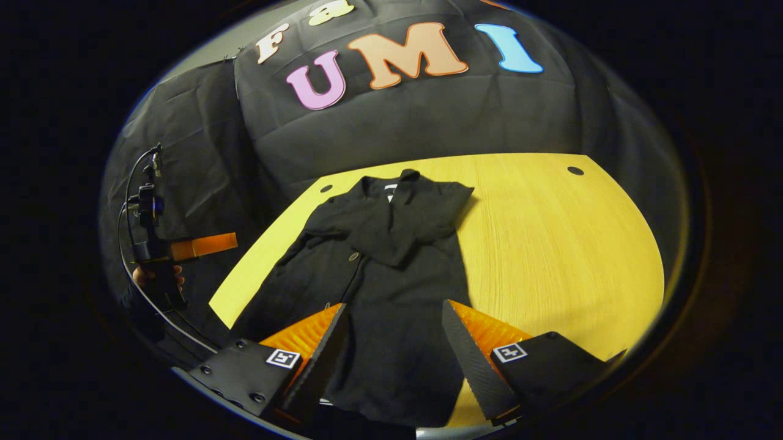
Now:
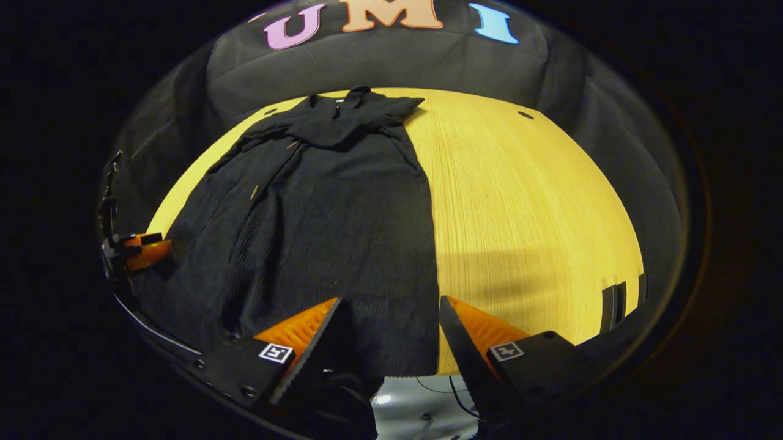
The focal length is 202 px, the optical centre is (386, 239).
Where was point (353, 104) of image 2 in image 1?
[405, 198]
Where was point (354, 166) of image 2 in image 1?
[411, 293]
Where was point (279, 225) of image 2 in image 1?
[351, 347]
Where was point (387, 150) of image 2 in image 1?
[439, 272]
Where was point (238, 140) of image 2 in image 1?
[301, 235]
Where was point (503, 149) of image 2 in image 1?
[551, 249]
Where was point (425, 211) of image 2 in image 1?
hidden
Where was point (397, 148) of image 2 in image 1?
[449, 270]
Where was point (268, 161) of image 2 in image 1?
[334, 272]
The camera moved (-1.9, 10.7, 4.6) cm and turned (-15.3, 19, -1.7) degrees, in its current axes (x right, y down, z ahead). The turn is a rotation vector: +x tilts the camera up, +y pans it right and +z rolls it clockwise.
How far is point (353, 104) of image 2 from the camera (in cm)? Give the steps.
Same point in image 1: (405, 198)
Lens distortion: too large to triangulate
Depth ≈ 34.7 cm
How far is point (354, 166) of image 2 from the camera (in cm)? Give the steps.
Same point in image 1: (411, 293)
Lens distortion: too large to triangulate
Depth ≈ 22.1 cm
